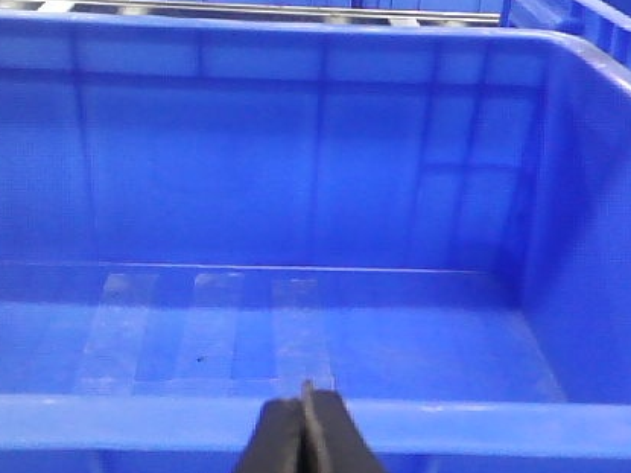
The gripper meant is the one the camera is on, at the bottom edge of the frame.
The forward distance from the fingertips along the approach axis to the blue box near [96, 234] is 35.1 cm.
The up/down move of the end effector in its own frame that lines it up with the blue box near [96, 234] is 8.9 cm down.
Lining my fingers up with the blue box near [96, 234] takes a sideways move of 12.8 cm to the left.
